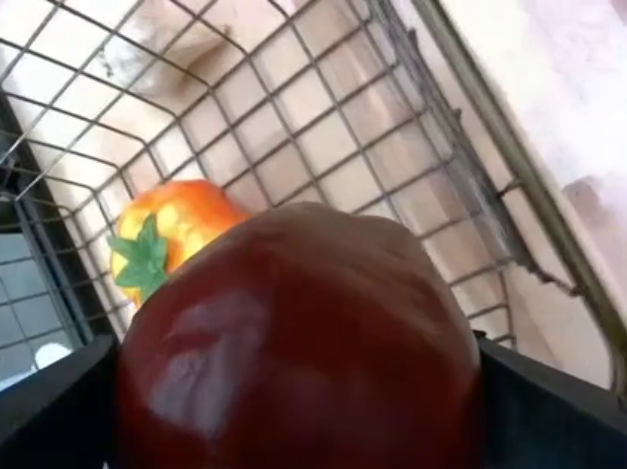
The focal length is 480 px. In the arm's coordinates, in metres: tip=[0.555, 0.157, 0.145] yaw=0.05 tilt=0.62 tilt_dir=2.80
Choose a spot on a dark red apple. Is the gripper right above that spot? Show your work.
Dark red apple: at (297, 365)
Where the gripper would land: (291, 356)
Offset right in the image ≈ 0.017 m
Offset up in the image ≈ 0.009 m
Image right, in the arm's axes = (cos(yaw), sin(yaw)) = (cos(0.05), sin(0.05)) = (0.999, 0.050)
Image up, in the arm's axes = (-sin(yaw), cos(yaw)) = (-0.050, 0.999)
Move = offset right × image right + offset up × image up = 0.017 × (0.999, 0.050) + 0.009 × (-0.050, 0.999) = (0.017, 0.010) m
Goal = tip + move = (0.555, 0.157) + (0.017, 0.010) = (0.572, 0.167) m
Length of the move = √(0.017² + 0.010²) = 0.01972 m
Lined up (within 0.02 m)? 0.01972 < 0.02, so yes
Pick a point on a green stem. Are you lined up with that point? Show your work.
Green stem: at (143, 258)
Where the gripper would land: (291, 356)
Offset right in the image ≈ -0.119 m
Offset up in the image ≈ 0.011 m
Image right, in the arm's axes = (cos(yaw), sin(yaw)) = (cos(0.05), sin(0.05)) = (0.999, 0.050)
Image up, in the arm's axes = (-sin(yaw), cos(yaw)) = (-0.050, 0.999)
Move = offset right × image right + offset up × image up = -0.119 × (0.999, 0.050) + 0.011 × (-0.050, 0.999) = (-0.119, 0.005) m
Goal = tip + move = (0.555, 0.157) + (-0.119, 0.005) = (0.436, 0.162) m
Length of the move = √((-0.119)² + 0.005²) = 0.119 m
Lined up (within 0.02 m)? 0.119 ≥ 0.02, so no
